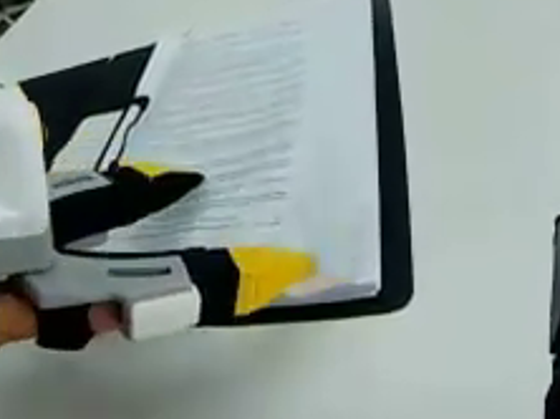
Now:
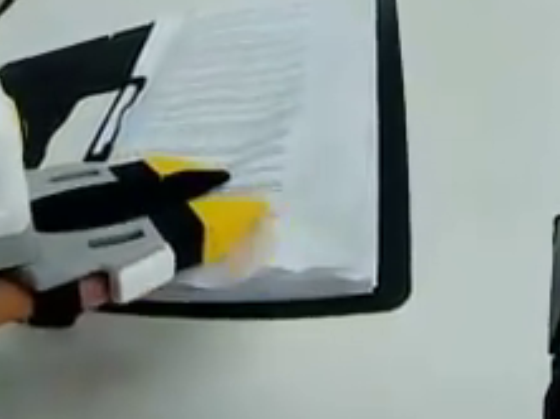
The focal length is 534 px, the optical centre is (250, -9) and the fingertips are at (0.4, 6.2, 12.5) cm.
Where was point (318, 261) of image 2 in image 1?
[323, 267]
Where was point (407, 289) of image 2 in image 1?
[409, 291]
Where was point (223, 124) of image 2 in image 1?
[225, 140]
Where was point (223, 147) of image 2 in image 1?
[226, 160]
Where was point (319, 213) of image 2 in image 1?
[323, 221]
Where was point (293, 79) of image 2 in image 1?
[293, 95]
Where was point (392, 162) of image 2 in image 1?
[391, 172]
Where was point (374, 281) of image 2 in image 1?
[378, 285]
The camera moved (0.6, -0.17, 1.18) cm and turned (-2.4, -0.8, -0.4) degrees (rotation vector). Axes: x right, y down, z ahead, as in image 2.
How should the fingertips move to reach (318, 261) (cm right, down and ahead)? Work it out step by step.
Match in image 1: (323, 267)
Lens distortion: too large to triangulate
Depth ≈ 22.1 cm
Right of the camera ≈ 3.1 cm
Down from the camera ≈ 12.4 cm
From the fingertips = (right, down, depth) − fingertips = (3.1, 12.4, 22.1) − (0.4, 6.2, 12.5) = (2.7, 6.2, 9.6) cm
Between the fingers? no
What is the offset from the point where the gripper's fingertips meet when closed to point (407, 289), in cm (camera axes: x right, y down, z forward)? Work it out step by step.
Match in image 1: (409, 291)
Lens distortion: too large to triangulate
Depth ≈ 20.1 cm
Right of the camera ≈ 6.9 cm
Down from the camera ≈ 13.1 cm
From the fingertips = (right, down, depth) − fingertips = (6.9, 13.1, 20.1) − (0.4, 6.2, 12.5) = (6.5, 6.9, 7.6) cm
Between the fingers? no
